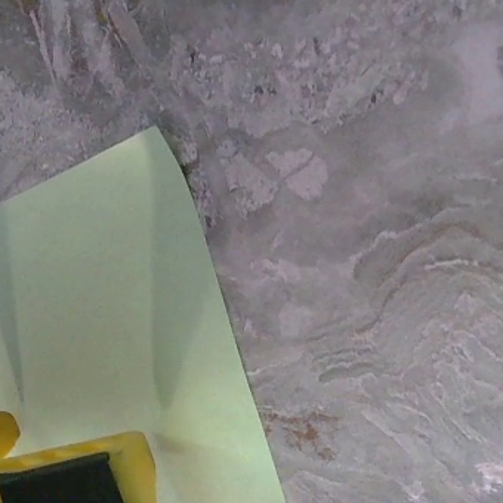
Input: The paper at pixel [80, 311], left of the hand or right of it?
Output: Left
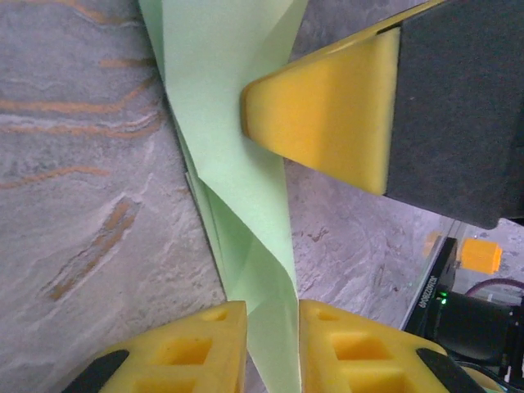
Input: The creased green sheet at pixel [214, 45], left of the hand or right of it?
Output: Left
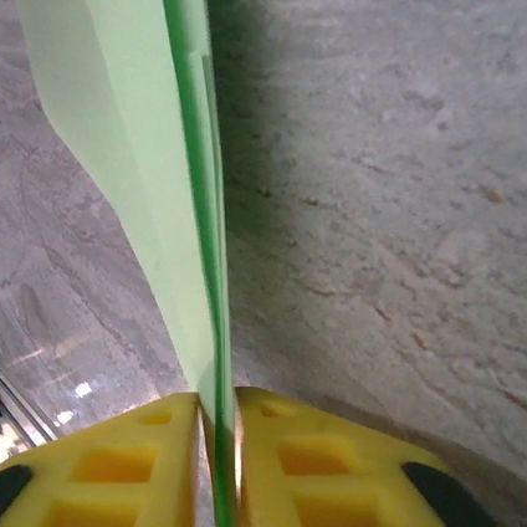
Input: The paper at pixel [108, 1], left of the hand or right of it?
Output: Left
